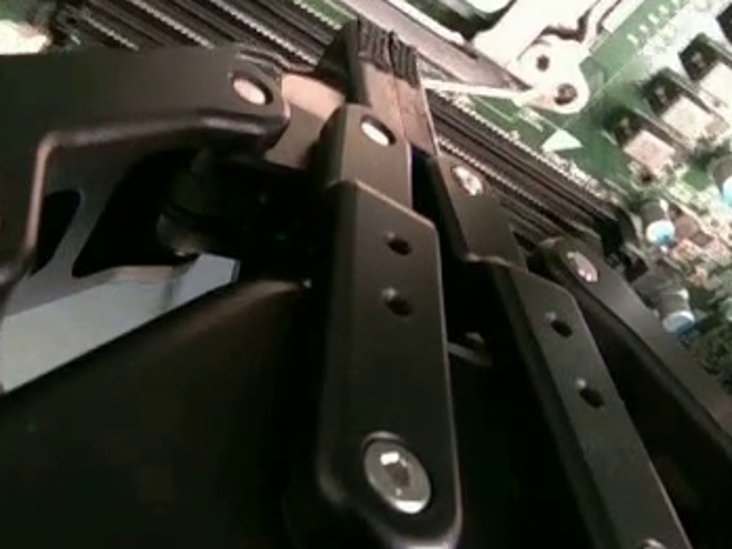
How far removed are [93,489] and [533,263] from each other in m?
0.085

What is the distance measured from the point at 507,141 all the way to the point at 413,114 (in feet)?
0.191

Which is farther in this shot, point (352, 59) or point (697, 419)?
point (352, 59)

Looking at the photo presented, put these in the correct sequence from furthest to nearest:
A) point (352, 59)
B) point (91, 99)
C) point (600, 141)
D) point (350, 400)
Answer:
point (600, 141), point (352, 59), point (91, 99), point (350, 400)

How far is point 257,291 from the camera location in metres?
0.093

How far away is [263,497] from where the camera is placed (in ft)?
0.230

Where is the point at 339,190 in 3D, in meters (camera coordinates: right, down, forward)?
(-0.003, -0.011, 0.105)

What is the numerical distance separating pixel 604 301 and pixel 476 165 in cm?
8.1

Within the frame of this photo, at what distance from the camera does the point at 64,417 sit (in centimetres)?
6.6

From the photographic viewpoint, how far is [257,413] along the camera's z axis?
7.8cm

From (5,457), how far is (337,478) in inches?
0.99

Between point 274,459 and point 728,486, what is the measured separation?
0.202ft

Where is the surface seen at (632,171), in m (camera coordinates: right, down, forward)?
(0.064, -0.025, 0.205)

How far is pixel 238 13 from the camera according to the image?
176mm

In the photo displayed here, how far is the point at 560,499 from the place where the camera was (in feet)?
0.272

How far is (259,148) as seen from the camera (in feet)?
0.382

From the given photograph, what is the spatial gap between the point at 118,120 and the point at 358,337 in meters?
0.040

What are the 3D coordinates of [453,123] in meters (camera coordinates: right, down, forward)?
(0.020, -0.035, 0.192)

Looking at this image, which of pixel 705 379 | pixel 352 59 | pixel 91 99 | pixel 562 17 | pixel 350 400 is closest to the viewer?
pixel 350 400

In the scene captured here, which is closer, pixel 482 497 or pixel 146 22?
pixel 482 497

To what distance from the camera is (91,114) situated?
0.306ft

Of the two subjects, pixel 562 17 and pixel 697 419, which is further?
pixel 562 17

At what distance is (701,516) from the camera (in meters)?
0.107
